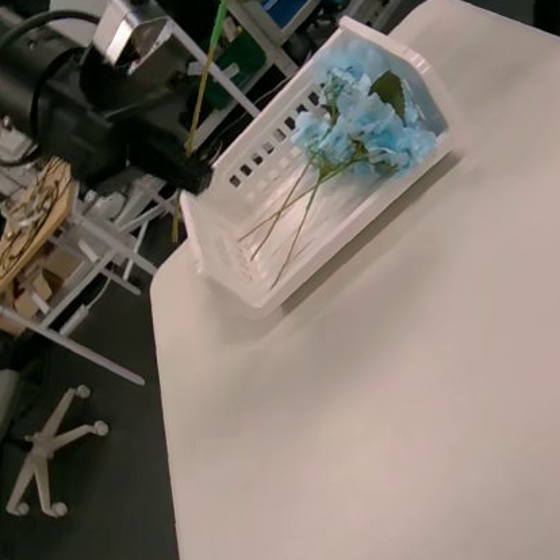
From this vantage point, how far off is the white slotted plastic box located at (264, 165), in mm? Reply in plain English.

From the viewpoint of this photo, the white slotted plastic box located at (264, 165) is 846 mm away.

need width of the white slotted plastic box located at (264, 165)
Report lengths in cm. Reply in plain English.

The true width of the white slotted plastic box located at (264, 165) is 35.3 cm.

